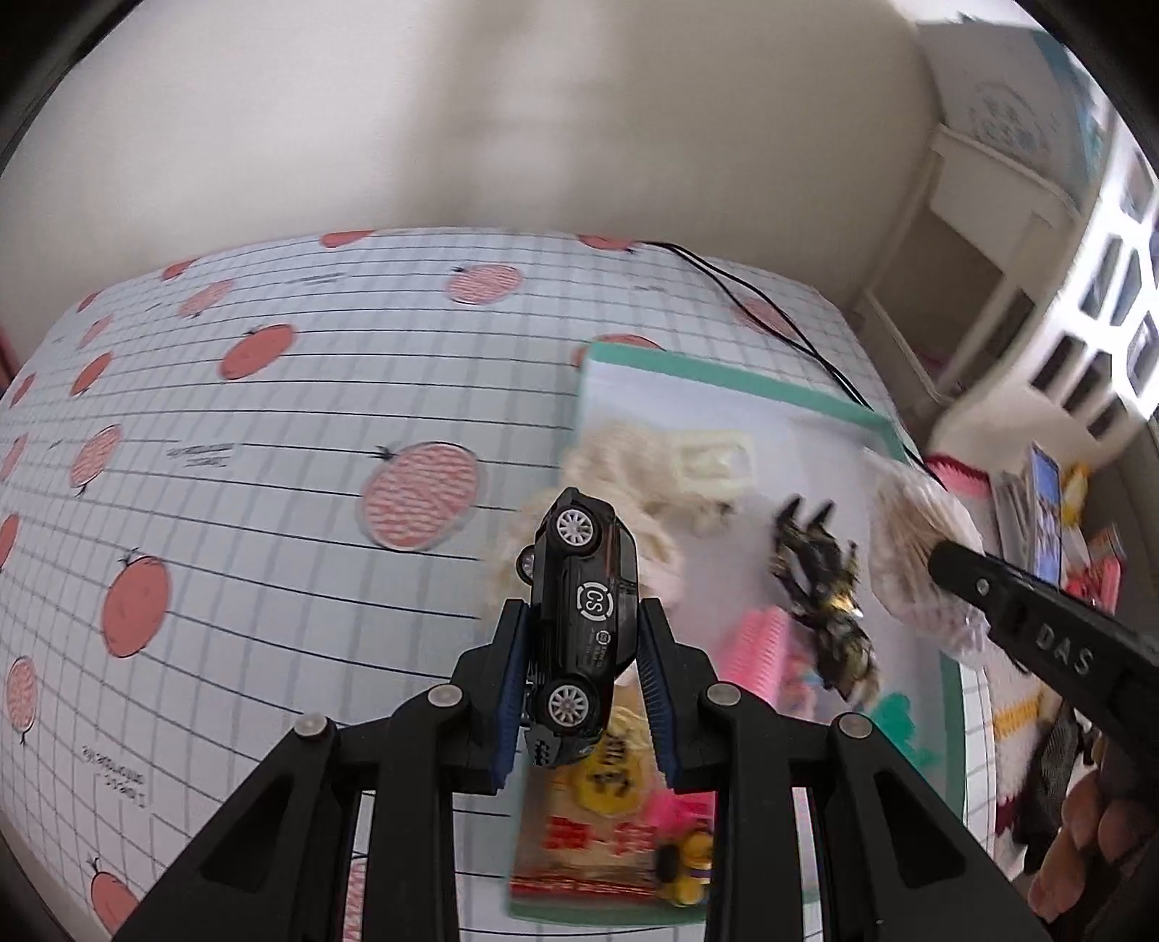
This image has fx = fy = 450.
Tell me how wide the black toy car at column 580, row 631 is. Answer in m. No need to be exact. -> 0.03
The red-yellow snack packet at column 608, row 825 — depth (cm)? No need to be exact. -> 13
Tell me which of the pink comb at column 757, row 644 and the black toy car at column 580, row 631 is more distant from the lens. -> pink comb
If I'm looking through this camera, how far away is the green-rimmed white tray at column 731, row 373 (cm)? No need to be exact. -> 27
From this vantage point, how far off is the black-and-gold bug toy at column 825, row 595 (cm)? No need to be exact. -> 18
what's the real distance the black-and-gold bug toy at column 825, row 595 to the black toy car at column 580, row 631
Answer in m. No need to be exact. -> 0.14
